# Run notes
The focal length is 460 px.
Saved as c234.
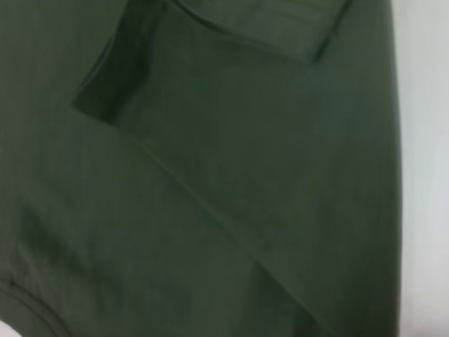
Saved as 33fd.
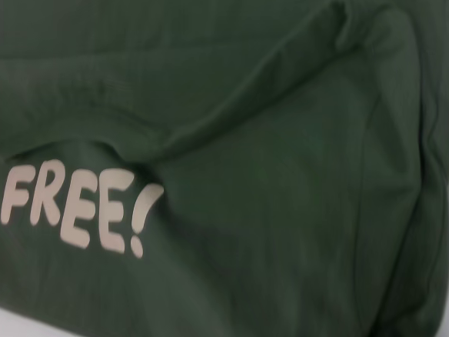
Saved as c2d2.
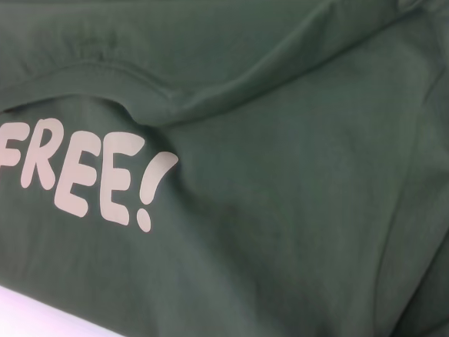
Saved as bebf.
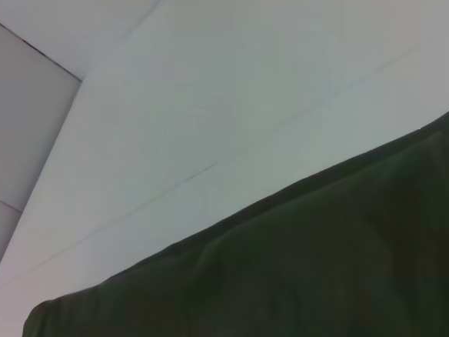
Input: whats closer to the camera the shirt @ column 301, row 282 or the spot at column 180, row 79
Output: shirt @ column 301, row 282
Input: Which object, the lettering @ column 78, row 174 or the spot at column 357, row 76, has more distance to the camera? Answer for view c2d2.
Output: lettering @ column 78, row 174
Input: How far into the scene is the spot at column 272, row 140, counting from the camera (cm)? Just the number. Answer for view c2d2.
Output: 24.3
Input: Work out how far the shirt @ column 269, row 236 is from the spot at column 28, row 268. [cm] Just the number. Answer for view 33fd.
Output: 20.7
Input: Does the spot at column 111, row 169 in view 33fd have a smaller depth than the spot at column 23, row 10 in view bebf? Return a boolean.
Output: true
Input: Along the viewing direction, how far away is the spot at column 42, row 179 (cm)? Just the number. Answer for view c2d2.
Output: 32.4
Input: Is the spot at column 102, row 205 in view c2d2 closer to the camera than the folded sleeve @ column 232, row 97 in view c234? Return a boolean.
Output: false
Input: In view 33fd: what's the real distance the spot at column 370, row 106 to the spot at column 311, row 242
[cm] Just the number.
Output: 7.9
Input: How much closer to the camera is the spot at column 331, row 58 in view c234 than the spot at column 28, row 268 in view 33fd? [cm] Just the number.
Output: 16.0
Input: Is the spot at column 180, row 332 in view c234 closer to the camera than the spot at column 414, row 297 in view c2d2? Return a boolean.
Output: false
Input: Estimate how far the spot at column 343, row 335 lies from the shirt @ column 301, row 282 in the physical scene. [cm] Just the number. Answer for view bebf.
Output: 5.2
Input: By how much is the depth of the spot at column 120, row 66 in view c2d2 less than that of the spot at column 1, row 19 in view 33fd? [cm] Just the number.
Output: 14.0
